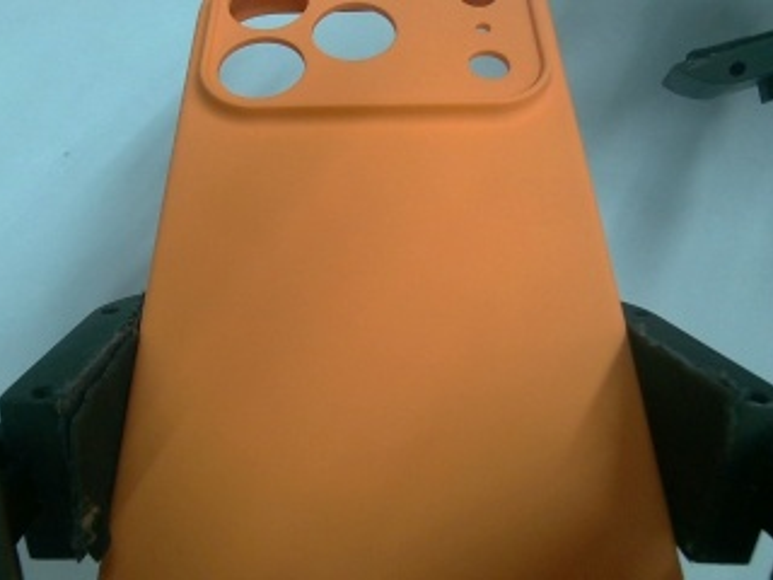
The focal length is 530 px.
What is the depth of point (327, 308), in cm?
7.6
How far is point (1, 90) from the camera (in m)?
0.165
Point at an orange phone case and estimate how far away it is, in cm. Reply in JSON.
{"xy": [387, 419], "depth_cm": 7.1}
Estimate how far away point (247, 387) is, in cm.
7.3
